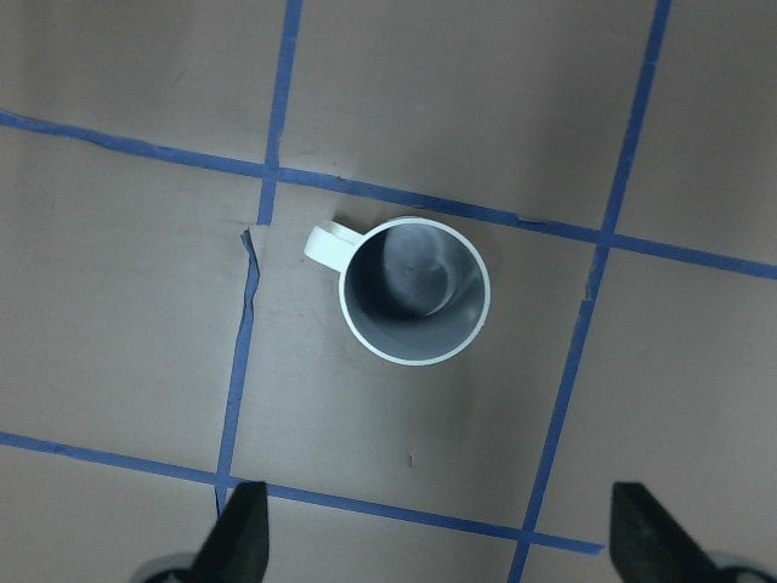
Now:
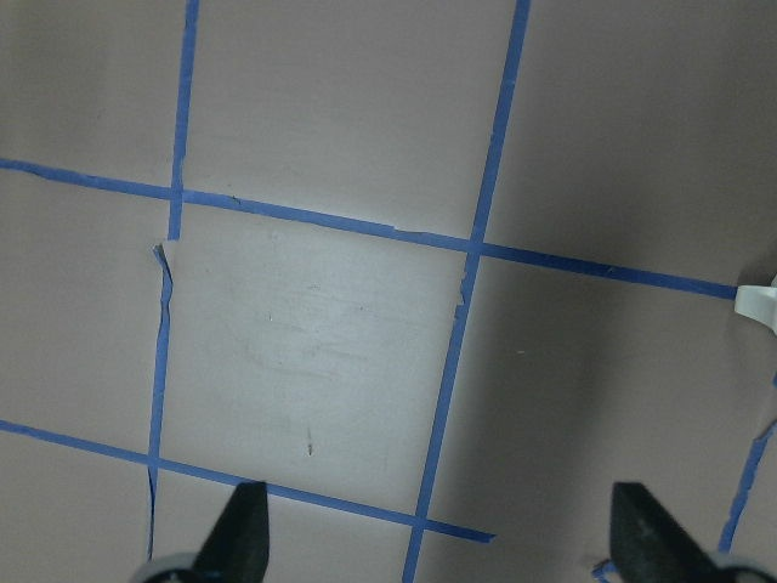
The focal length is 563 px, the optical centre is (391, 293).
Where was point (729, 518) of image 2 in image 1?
out of view
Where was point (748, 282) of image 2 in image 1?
out of view
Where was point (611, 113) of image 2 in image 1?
out of view
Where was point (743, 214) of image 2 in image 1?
out of view
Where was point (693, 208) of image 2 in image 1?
out of view
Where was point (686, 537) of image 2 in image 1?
on the gripper
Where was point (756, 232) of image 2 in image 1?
out of view
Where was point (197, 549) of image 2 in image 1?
on the gripper
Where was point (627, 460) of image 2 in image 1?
out of view
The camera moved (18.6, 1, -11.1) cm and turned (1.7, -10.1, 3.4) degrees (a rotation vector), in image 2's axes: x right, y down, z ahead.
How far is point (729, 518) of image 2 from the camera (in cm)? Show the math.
Match in image 1: out of view, so can't triangulate
Estimated depth ≈ 44.4 cm
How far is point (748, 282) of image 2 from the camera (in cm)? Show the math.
Match in image 1: out of view, so can't triangulate
Estimated depth ≈ 40.8 cm
